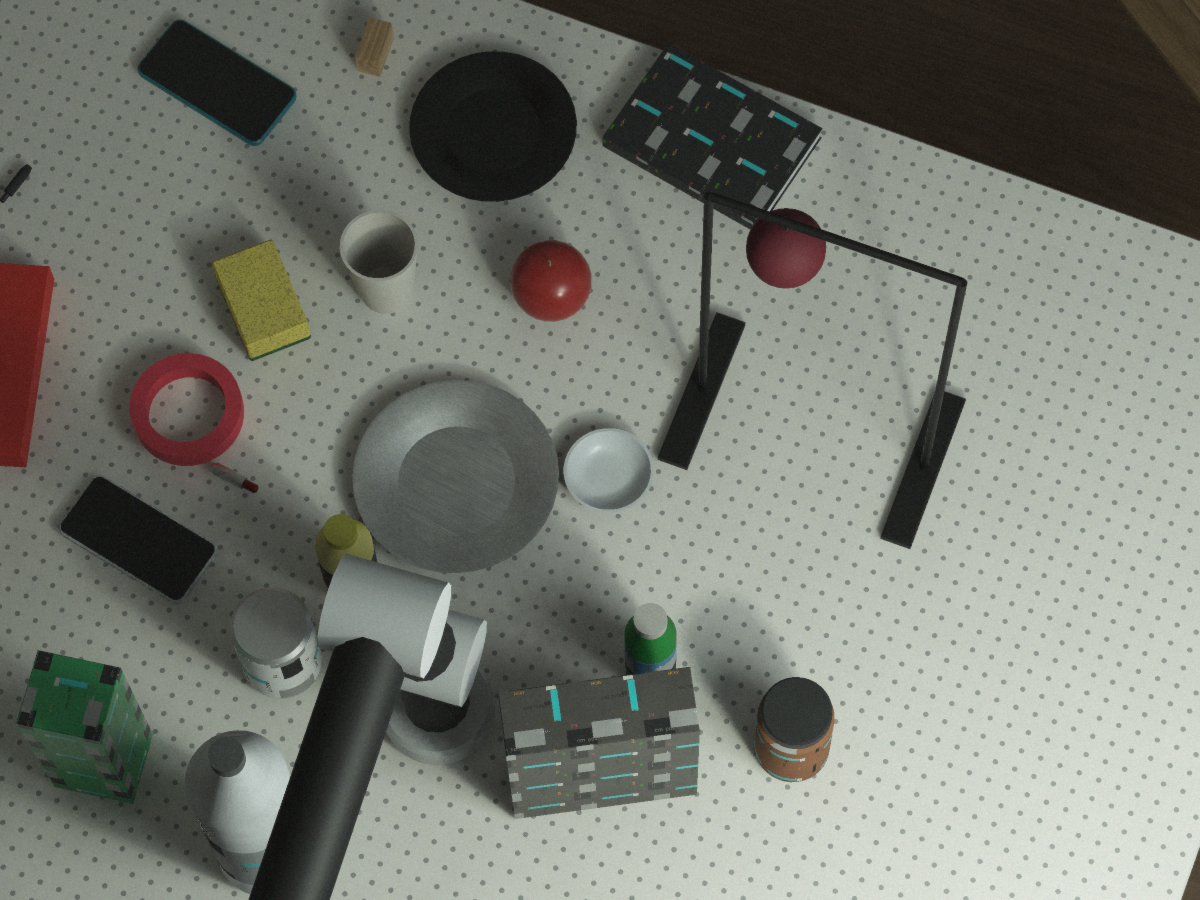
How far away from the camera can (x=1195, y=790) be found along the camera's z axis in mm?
3106

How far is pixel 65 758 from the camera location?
9.873ft

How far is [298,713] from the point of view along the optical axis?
3145 millimetres

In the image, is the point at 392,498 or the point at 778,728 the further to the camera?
the point at 392,498

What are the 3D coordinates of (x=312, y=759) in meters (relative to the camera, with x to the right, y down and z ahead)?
(-0.225, 0.242, 2.661)

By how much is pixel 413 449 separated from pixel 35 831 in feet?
1.649

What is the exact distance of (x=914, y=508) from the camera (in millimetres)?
3196

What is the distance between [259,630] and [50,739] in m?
0.219

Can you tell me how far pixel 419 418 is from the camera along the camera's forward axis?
3.238m

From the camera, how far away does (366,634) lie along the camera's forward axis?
2.675 metres

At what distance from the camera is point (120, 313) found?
3.293 m

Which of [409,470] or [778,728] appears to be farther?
[409,470]

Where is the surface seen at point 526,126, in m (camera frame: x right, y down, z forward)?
(-0.073, -0.319, 3.355)

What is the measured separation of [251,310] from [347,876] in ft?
1.824

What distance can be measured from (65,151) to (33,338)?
0.711ft

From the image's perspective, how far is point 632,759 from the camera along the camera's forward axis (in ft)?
9.754
